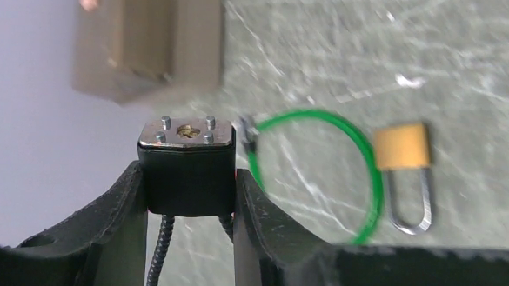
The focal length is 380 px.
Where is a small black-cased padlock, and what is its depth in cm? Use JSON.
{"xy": [186, 147], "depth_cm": 12.2}
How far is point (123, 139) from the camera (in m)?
0.83
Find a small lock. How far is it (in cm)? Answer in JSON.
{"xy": [401, 142], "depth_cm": 40.0}
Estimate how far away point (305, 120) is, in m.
0.52
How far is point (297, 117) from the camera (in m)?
0.53
